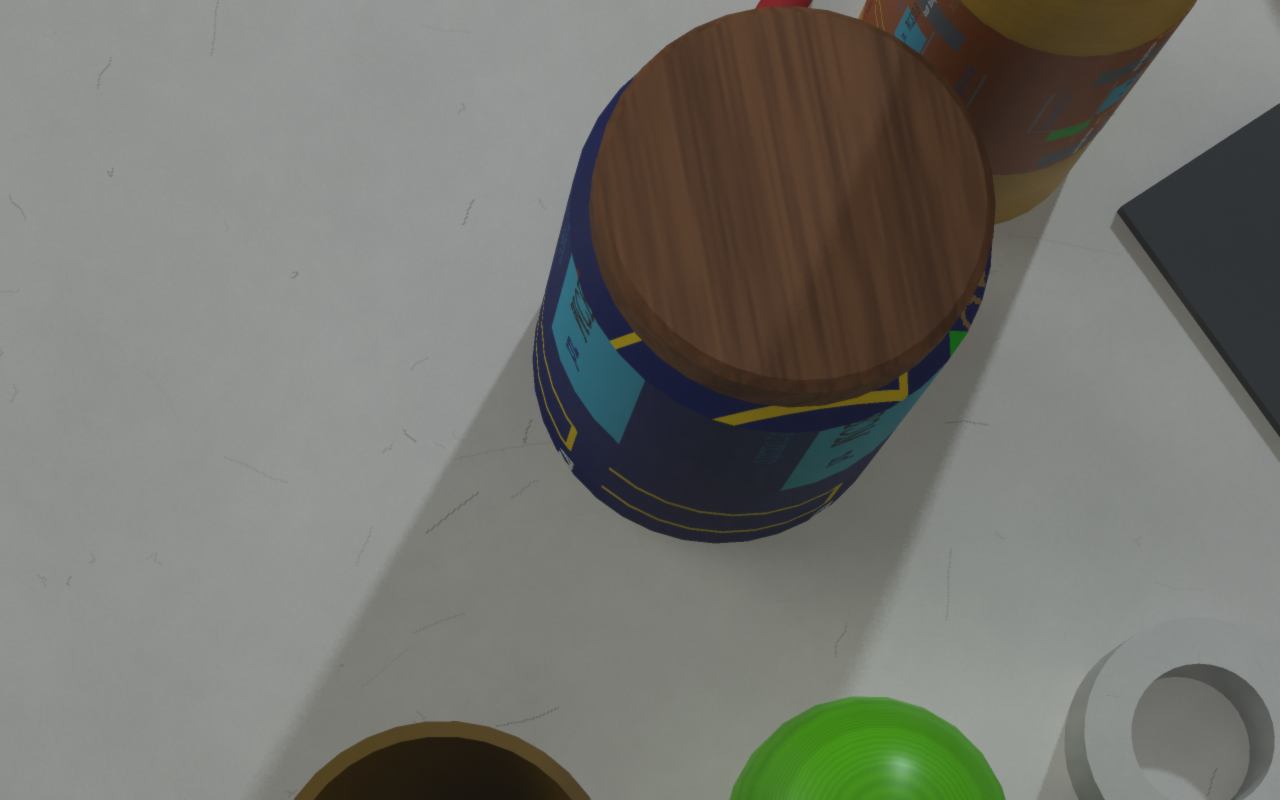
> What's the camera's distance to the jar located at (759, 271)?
57.6 cm.
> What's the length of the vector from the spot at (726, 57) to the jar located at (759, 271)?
4.2 cm.
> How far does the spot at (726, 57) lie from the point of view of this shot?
58.5 cm.
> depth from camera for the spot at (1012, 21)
60.4 cm.
